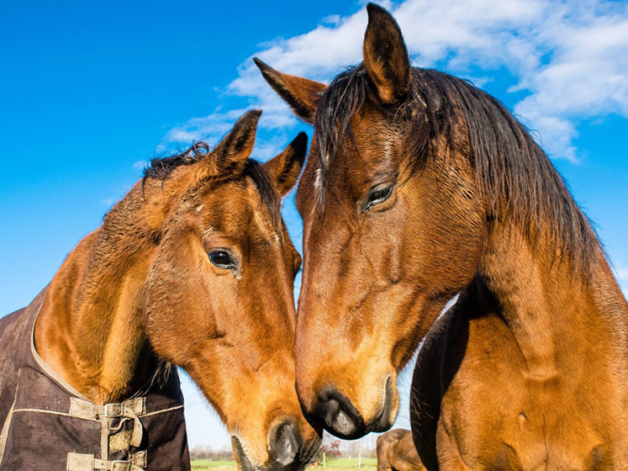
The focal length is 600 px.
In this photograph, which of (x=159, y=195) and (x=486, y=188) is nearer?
(x=486, y=188)

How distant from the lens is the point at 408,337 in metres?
2.91

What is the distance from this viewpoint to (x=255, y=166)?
401 centimetres

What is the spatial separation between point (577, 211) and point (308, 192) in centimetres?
165

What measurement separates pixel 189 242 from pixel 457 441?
2.03 meters

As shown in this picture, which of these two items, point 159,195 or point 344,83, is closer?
point 344,83

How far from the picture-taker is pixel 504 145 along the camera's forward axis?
10.7ft

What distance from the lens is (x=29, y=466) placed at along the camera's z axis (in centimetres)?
345

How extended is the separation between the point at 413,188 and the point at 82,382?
7.47ft

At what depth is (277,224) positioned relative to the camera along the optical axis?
149 inches

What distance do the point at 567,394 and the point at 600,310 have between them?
20.8 inches

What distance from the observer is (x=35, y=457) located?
347cm

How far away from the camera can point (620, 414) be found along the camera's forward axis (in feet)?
10.5

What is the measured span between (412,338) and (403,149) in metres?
0.93

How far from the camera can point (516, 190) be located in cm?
326

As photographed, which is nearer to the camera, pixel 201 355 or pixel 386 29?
pixel 386 29

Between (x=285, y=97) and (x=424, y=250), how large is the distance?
146cm

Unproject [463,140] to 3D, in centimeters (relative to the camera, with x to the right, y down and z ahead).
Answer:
(79, -50, 318)

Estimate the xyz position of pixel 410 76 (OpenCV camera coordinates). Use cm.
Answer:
(49, -81, 306)

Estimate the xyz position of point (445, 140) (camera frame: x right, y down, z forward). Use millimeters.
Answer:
(685, -495, 3109)

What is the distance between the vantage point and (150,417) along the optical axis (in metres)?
3.84
